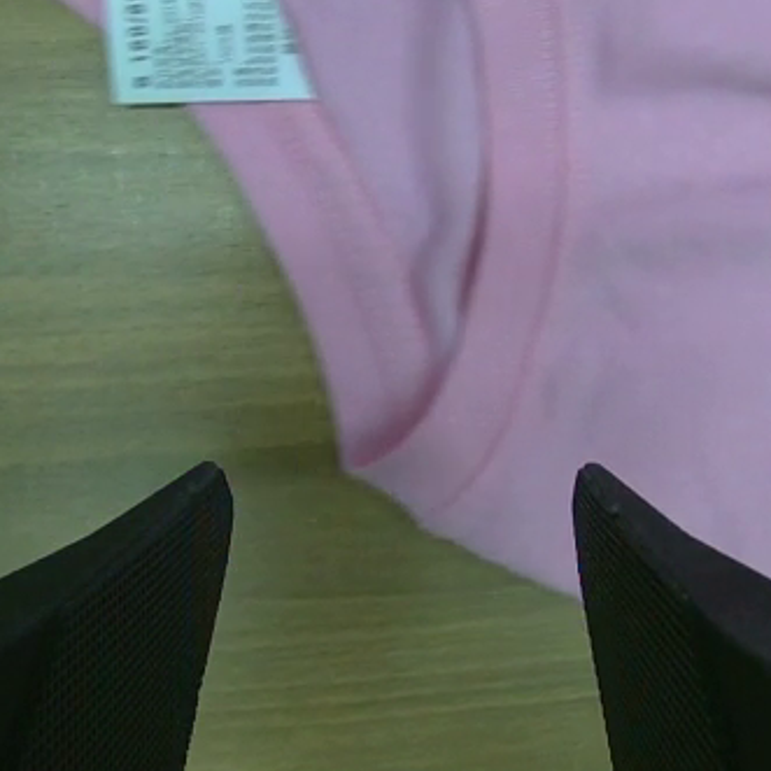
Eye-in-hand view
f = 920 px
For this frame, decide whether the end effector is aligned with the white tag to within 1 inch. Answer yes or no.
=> no
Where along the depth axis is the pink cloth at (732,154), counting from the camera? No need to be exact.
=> approx. 8 inches
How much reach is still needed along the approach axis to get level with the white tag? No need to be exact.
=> approx. 4 inches
